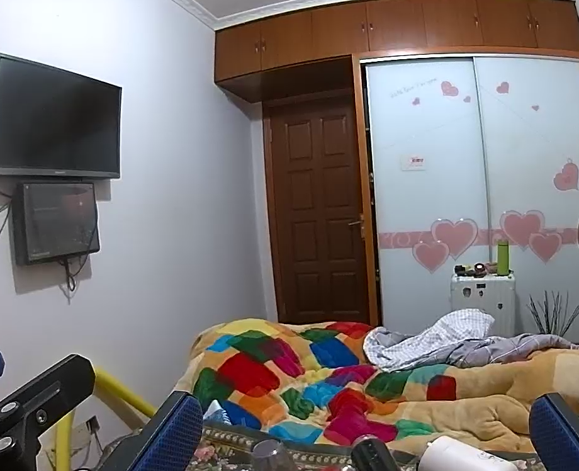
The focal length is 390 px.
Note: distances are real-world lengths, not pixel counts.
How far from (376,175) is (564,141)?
48.38 inches

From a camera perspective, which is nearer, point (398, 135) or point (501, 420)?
point (501, 420)

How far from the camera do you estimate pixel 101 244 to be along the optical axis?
5.299 feet

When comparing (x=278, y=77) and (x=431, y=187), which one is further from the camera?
(x=278, y=77)

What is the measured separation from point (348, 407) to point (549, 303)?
5.970ft

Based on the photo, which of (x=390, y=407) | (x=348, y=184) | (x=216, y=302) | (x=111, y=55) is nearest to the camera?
(x=390, y=407)

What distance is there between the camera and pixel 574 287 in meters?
1.90

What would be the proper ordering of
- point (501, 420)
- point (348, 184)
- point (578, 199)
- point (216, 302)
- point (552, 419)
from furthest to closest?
point (348, 184)
point (216, 302)
point (578, 199)
point (501, 420)
point (552, 419)

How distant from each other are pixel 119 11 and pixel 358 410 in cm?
209.6

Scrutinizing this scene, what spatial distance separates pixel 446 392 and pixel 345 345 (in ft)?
1.50

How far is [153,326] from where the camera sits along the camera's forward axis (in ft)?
6.26

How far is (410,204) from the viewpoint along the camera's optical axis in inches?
90.41

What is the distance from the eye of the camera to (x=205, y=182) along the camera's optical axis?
2545 millimetres

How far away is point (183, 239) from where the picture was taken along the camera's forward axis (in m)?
2.26

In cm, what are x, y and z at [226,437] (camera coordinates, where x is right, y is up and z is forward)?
(-15.9, -45.0, 79.5)

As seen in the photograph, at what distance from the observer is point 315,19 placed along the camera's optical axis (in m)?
2.40

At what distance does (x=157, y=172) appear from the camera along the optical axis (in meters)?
2.07

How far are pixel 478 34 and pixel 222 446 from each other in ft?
8.34

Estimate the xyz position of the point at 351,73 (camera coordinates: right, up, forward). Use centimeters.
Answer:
(40.6, 119.1, 266.0)

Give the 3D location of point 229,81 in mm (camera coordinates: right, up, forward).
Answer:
(-472, 1127, 2688)

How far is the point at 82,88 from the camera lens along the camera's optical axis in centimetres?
141.5

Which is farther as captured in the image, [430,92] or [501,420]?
[430,92]

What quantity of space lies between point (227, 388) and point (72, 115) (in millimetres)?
1232
